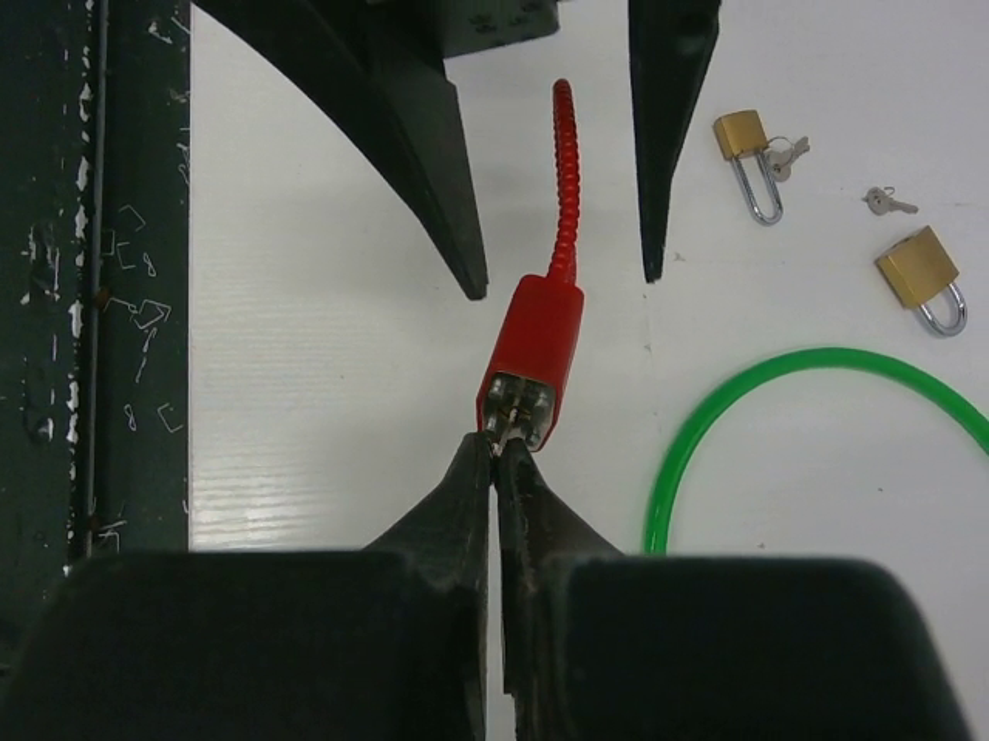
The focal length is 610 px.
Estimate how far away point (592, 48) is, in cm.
37.1
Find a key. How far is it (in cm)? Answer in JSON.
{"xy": [881, 199], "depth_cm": 40.9}
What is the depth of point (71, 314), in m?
0.27
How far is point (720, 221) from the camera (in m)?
0.37
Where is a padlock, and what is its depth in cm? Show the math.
Location: (918, 269)
Endpoints: (901, 241), (958, 332)
Apparent size = sqrt((958 - 901)^2 + (332 - 241)^2) = 107 px
True size: about 7.4 cm
Depth = focal length * true size / apparent size = 610 * 7.4 / 107 = 42.2 cm
